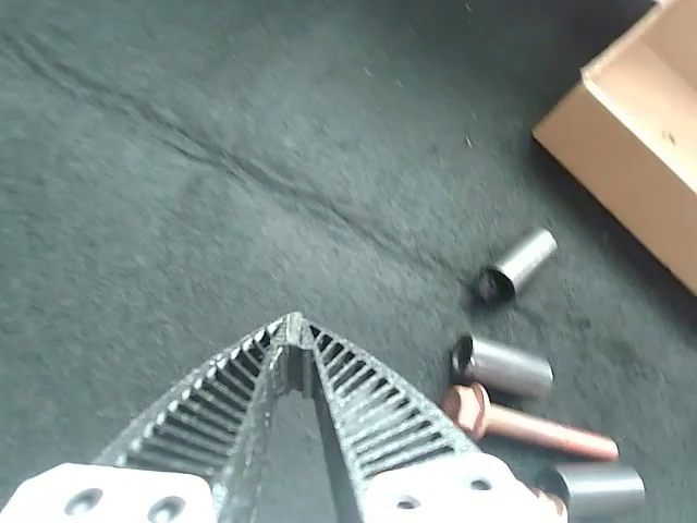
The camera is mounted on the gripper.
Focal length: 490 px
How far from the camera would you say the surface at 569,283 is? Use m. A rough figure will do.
0.29
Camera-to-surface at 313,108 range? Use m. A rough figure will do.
0.31
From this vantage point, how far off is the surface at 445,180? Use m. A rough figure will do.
0.31
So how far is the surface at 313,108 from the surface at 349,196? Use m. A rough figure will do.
0.07
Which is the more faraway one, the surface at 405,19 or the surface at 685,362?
surface at 405,19
